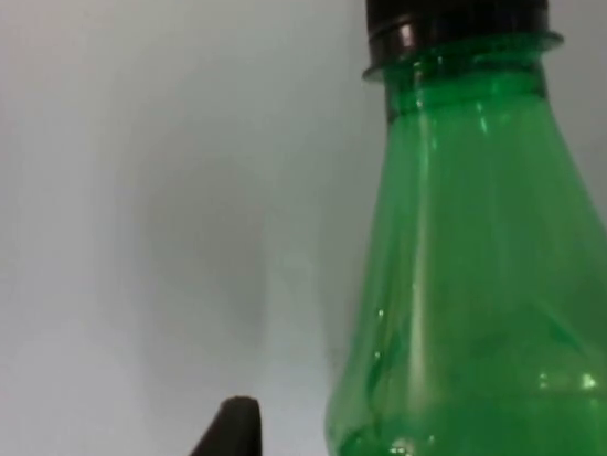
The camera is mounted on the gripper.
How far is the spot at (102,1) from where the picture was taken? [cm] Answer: 15.3
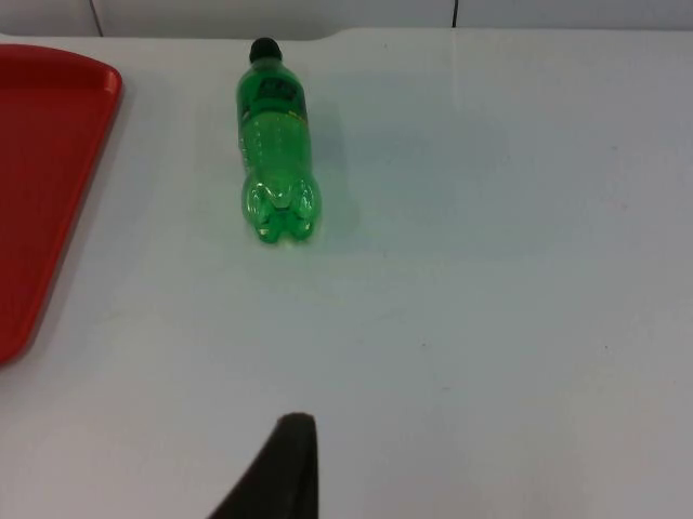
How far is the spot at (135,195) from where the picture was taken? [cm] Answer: 56.1
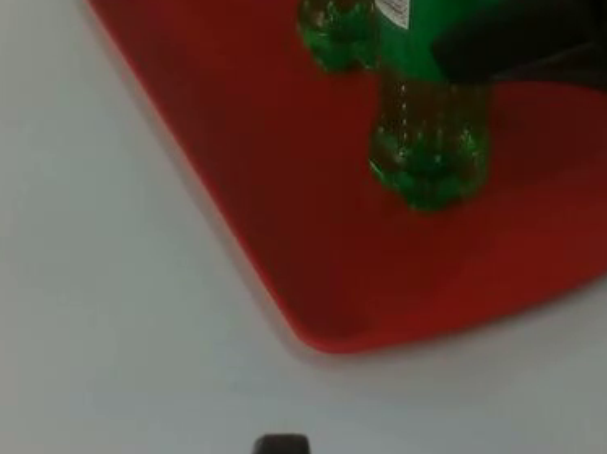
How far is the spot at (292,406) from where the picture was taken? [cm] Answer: 44.4
